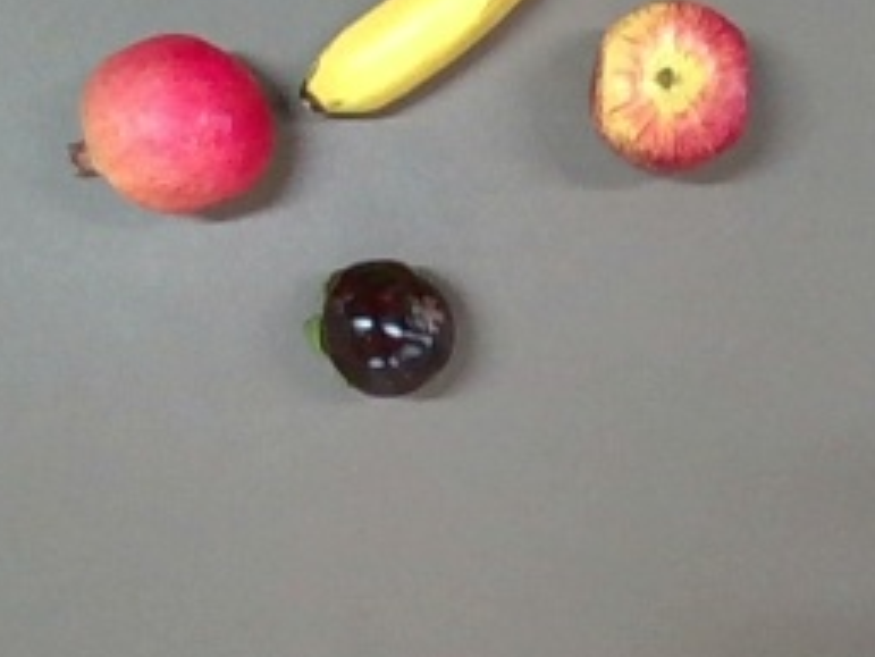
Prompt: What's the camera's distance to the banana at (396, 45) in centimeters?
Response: about 57 cm

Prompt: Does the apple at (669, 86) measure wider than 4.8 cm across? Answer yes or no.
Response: yes

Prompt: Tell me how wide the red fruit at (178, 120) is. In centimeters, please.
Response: about 8 cm

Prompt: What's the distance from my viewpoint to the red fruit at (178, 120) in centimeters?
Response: about 55 cm

